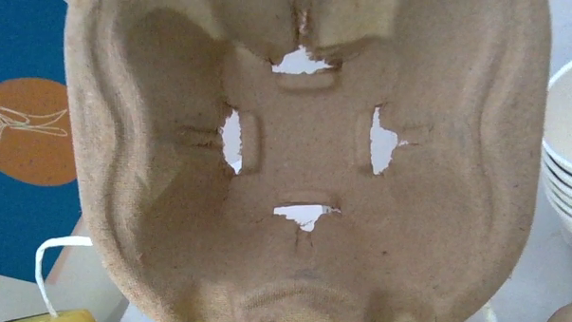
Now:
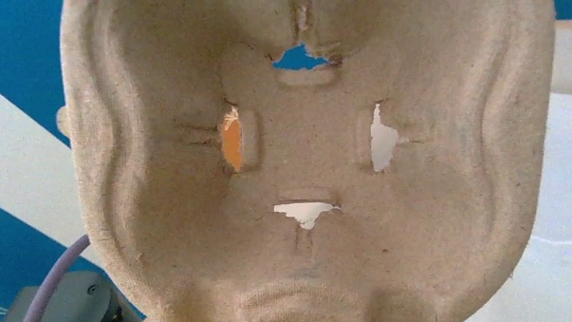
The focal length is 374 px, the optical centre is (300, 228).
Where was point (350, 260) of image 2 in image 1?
moved
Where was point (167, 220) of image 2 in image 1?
moved
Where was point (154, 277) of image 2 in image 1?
moved
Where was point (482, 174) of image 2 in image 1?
moved
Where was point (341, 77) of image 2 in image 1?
moved
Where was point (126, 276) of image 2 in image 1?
moved
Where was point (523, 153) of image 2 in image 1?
moved
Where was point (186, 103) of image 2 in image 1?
moved
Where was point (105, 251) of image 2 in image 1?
moved
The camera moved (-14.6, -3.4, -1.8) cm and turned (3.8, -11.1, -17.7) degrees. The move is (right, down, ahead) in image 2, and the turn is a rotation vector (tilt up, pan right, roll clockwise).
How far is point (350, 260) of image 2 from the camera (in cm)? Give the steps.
Same point in image 1: it moved, so can't triangulate
Depth by eye: about 10.0 cm
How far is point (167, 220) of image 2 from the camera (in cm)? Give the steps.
Same point in image 1: it moved, so can't triangulate
Depth by eye: about 9.7 cm
